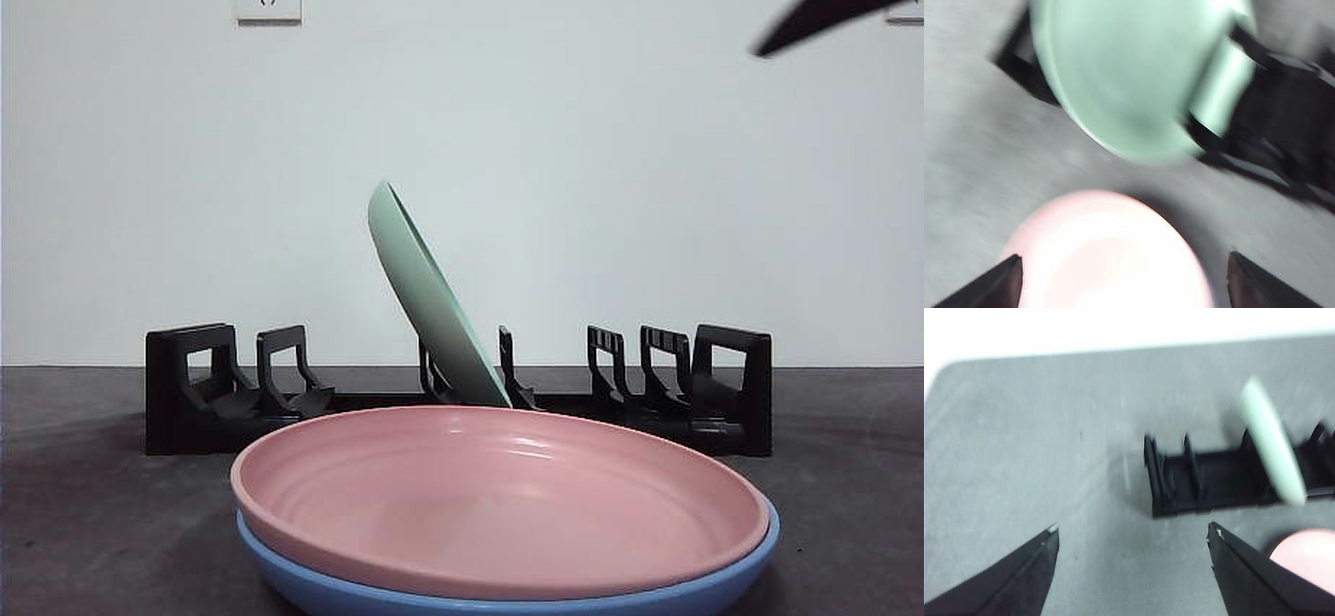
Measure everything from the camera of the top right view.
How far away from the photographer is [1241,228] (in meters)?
0.35

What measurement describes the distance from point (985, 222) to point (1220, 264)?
26.4 centimetres

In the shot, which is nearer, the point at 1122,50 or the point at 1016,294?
the point at 1016,294

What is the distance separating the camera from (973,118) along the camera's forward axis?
20.87 inches

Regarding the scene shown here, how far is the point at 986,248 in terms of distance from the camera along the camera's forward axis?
1.453 feet

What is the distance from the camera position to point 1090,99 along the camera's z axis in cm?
32.2

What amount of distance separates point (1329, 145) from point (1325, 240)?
0.07 meters

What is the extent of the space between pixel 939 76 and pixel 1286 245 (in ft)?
1.68

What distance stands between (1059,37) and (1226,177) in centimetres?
18.7

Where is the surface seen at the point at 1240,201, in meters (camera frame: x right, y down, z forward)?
(0.096, 0.042, 0.357)

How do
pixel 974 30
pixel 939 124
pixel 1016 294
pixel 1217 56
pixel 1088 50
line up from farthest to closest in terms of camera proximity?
pixel 974 30
pixel 939 124
pixel 1217 56
pixel 1088 50
pixel 1016 294

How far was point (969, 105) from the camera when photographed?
0.54 metres

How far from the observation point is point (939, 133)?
0.55 m

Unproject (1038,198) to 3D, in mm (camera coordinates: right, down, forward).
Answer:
(-98, 48, 441)

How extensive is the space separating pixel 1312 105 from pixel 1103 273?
0.23 meters

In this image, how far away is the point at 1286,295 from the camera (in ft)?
0.30

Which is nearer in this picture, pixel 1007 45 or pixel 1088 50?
pixel 1088 50

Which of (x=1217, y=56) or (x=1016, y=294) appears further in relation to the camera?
(x=1217, y=56)

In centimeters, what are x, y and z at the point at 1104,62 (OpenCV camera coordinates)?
(-2.0, -7.5, 33.5)

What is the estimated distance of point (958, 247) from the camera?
458mm

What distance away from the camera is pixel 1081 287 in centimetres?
37.7

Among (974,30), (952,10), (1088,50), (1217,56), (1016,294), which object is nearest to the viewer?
(1016,294)

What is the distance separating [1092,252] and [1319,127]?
0.23 metres
